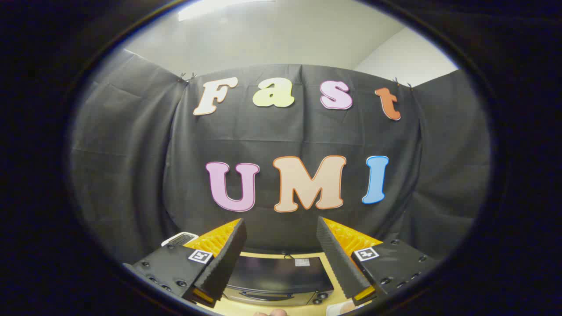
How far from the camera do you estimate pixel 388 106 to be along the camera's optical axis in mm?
681

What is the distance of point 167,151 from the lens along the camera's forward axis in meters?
0.668

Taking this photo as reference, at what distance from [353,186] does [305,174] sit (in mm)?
261

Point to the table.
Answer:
[241,305]

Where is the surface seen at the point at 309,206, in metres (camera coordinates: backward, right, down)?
(-0.653, 0.121, 0.237)

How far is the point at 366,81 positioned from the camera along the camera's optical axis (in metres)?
0.695

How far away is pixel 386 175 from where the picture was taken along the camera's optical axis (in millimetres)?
665

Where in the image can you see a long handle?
(263,298)

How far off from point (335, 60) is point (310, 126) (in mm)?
1469

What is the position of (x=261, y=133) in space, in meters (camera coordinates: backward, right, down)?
(-0.680, -0.112, -0.171)

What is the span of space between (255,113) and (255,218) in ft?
1.991

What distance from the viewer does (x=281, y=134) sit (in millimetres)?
678

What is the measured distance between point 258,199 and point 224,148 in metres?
0.338

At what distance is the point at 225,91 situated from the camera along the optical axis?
0.707 m

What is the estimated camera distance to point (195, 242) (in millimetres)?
76

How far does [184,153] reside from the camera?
26.60 inches
